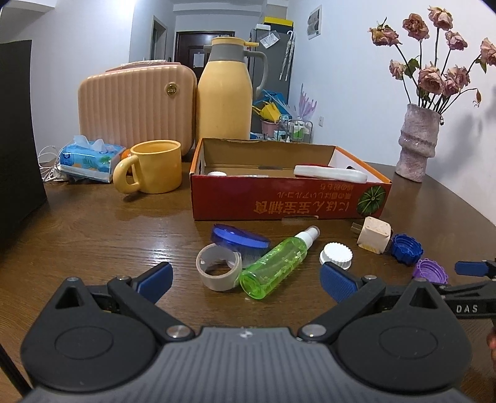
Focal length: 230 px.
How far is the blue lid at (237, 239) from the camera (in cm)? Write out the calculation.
True size: about 6.0 cm
Edge pixels: (212, 231), (267, 249)
Apparent size = sqrt((267 - 212)^2 + (249 - 231)^2) = 58 px
Distance from the camera = focal length * true size / apparent size = 230 * 6.0 / 58 = 23.8 cm
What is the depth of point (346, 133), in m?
1.441
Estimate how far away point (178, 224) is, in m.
0.316
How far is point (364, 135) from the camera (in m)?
1.227
